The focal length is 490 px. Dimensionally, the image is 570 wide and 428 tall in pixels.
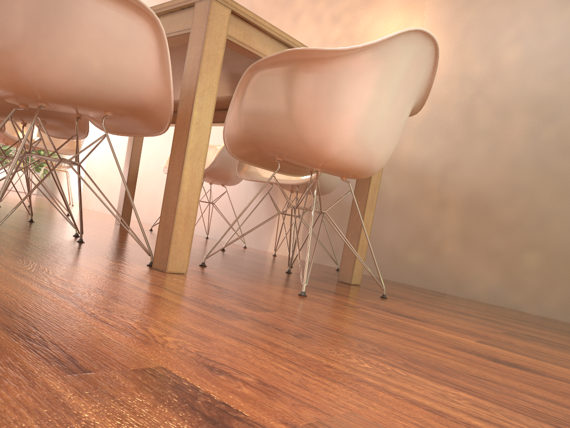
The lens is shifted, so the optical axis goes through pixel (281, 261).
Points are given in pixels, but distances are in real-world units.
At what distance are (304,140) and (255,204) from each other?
2126 millimetres

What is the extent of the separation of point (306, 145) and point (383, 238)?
1.46 metres

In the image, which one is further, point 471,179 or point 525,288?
point 471,179

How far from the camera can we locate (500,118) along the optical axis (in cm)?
251

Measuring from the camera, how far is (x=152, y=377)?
0.55 m

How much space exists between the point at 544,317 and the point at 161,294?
75.4 inches

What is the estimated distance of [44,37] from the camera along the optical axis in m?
1.22

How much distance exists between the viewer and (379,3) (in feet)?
10.0

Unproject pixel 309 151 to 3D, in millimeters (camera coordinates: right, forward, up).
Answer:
(90, 1584, 356)

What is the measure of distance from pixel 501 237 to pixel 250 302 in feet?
5.77

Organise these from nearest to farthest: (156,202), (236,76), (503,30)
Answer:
(236,76) < (503,30) < (156,202)

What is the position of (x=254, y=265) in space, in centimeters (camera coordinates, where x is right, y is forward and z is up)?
(-12, 220, -2)

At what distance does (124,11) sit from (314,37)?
7.81 feet

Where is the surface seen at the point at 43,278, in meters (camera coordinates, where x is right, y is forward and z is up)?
(-0.49, 1.00, -0.03)

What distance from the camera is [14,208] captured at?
1.26 metres

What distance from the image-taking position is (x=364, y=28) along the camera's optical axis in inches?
123

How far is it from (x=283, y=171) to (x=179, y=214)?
28.1 inches

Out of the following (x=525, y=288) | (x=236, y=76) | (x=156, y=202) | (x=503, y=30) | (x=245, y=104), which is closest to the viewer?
(x=245, y=104)

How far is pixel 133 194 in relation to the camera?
3.50 meters

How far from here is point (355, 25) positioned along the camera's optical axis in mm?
3163

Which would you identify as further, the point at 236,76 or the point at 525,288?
the point at 525,288

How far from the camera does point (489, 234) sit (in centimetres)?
251

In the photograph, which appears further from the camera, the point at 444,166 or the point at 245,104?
the point at 444,166
